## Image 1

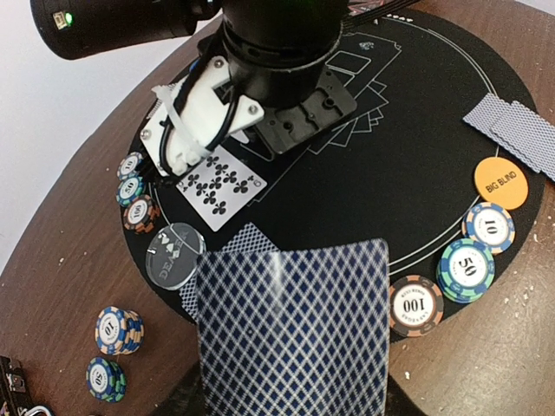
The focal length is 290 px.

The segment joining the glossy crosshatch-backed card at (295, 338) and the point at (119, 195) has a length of 30.1cm.
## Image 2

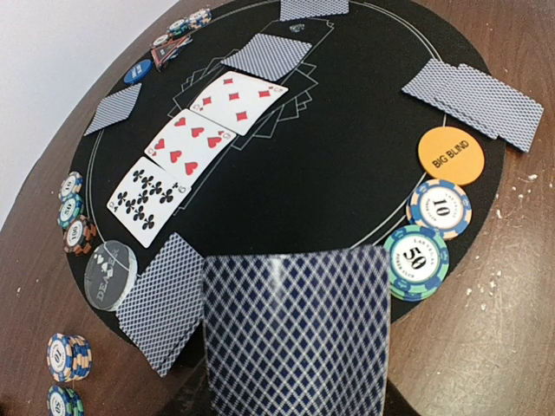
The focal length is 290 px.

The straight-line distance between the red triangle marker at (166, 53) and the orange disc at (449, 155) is 35.9cm.
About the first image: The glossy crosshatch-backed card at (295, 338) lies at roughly 6.6cm from the camera.
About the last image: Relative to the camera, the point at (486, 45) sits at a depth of 21.4cm.
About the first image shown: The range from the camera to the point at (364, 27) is 32.9cm.
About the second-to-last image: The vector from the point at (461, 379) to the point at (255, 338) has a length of 16.2cm.
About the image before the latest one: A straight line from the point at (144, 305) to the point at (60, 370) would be 15.7cm long.
